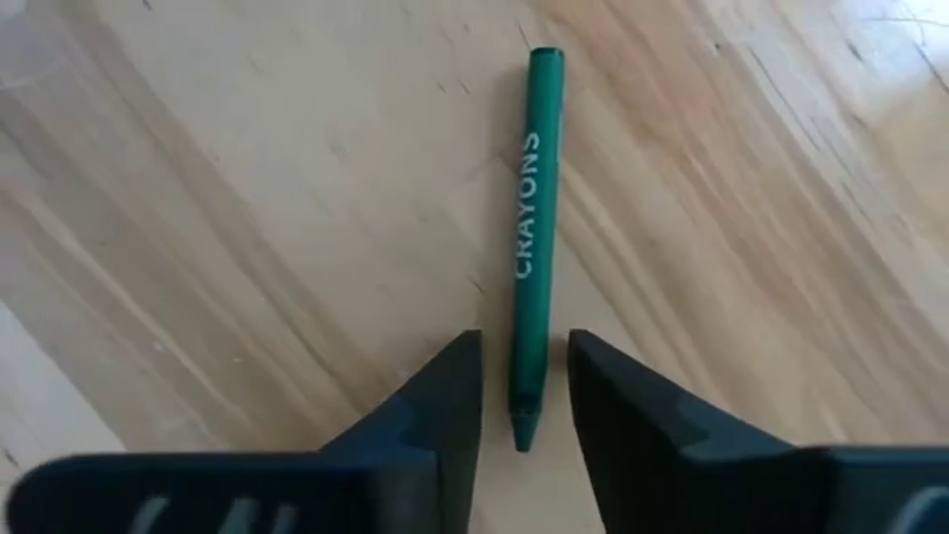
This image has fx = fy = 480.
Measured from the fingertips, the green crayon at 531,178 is 3.8 cm away.
